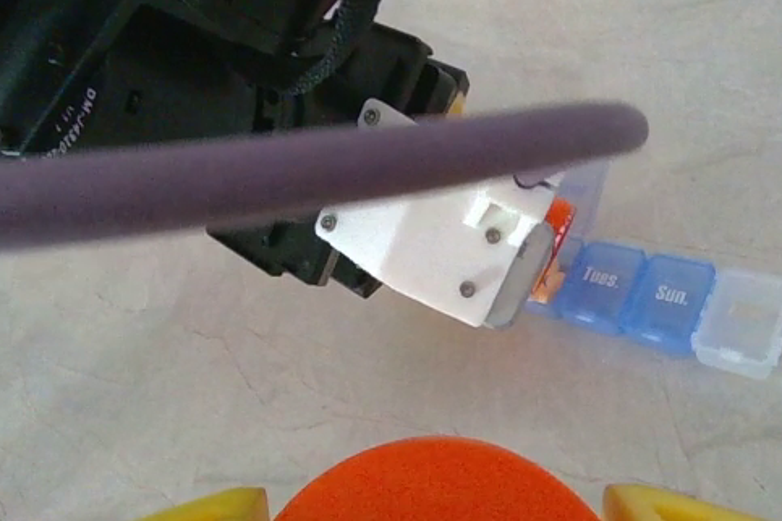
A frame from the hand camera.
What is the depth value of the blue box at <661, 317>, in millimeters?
255

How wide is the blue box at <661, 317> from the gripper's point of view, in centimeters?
2.6

